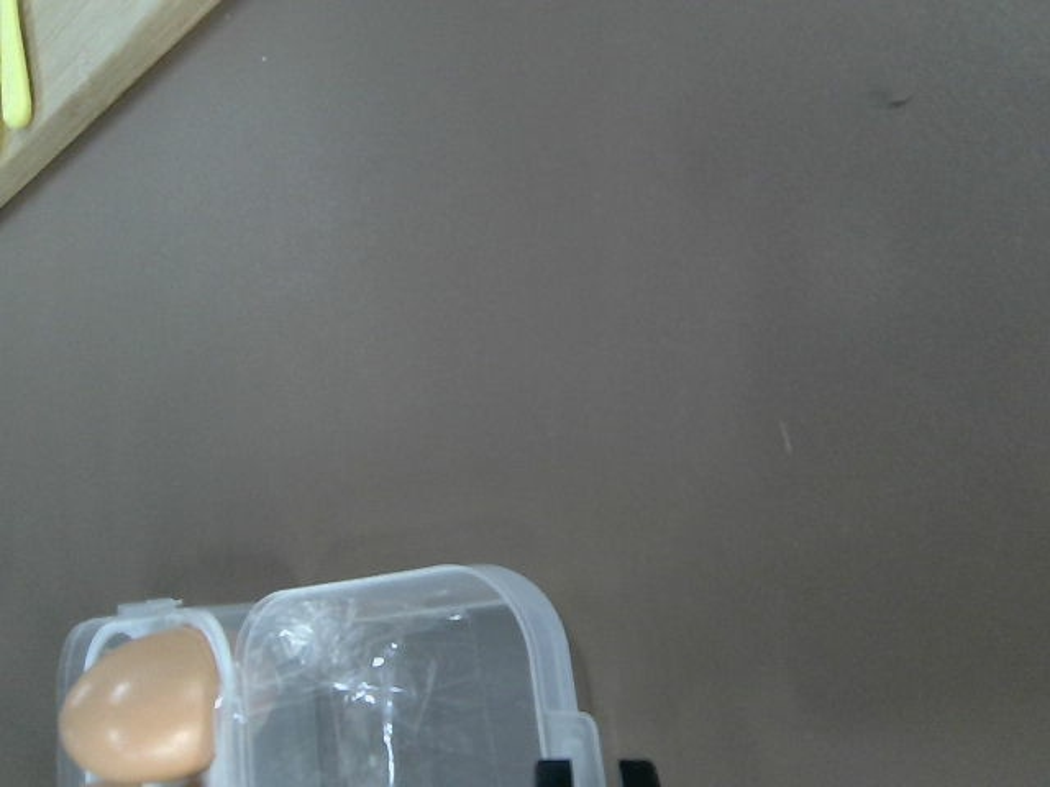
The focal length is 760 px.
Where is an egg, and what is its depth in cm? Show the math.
Location: (136, 720)
Opposite edges: (63, 705), (214, 705)
Size in pixels = 214 − 63 = 151 px
Actual size ≈ 4.3 cm
Depth = focal length × actual size ÷ size in pixels = 760 × 4.3 ÷ 151 = 21.6 cm
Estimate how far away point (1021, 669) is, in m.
0.137
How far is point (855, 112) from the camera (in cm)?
16.3
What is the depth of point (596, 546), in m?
0.191
